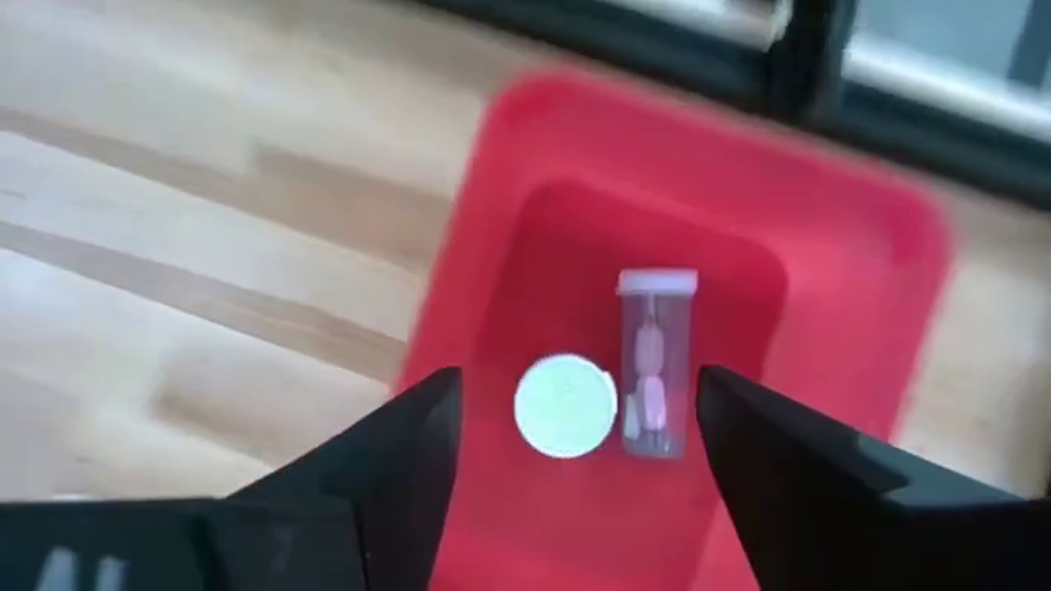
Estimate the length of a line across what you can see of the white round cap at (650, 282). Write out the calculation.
Real size ≈ 2.7 cm
Edges: (619, 282), (697, 282)
Size in the image = 697 − 619 = 78 px
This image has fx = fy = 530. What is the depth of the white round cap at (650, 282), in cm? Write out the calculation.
Distance = focal length × real size / size in the image = 530 × 2.7 / 78 = 18.3 cm
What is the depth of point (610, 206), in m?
0.21
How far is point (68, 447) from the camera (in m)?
0.20
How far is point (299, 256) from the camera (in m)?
0.20
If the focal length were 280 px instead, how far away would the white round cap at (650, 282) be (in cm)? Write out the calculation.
Distance = focal length × real size / size in the image = 280 × 2.7 / 78 = 9.7 cm
